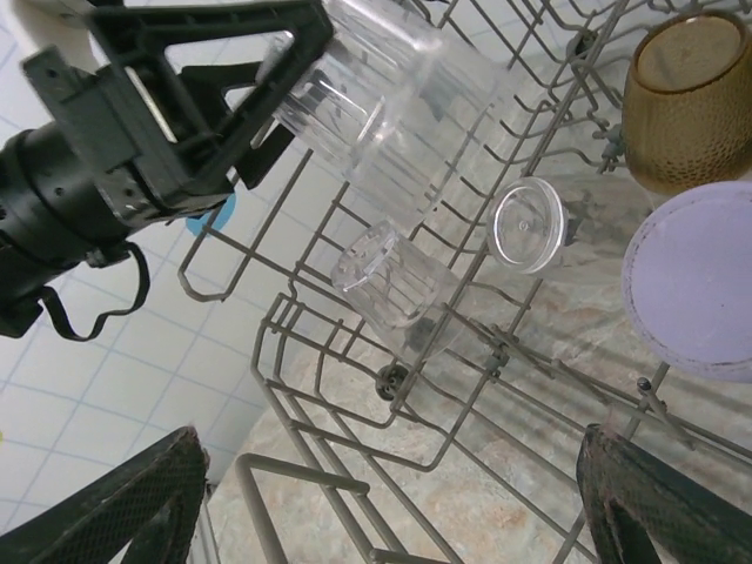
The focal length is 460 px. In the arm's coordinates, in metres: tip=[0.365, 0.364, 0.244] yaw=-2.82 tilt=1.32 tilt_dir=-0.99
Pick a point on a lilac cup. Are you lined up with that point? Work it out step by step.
Lilac cup: at (692, 282)
Spot straight below the gripper: below the image
Offset right in the image ≈ 0.058 m
Offset up in the image ≈ 0.058 m
Image right, in the arm's axes = (cos(yaw), sin(yaw)) = (cos(-2.82), sin(-2.82)) = (-0.949, -0.316)
Image up, in the arm's axes = (-sin(yaw), cos(yaw)) = (0.316, -0.949)
Move = offset right × image right + offset up × image up = 0.058 × (-0.949, -0.316) + 0.058 × (0.316, -0.949) = (-0.037, -0.073) m
Target = tip + move = (0.365, 0.364) + (-0.037, -0.073) = (0.328, 0.291) m
Length of the move = √((-0.037)² + (-0.073)²) = 0.082 m
Lined up (within 0.02 m)? 0.082 ≥ 0.02, so no
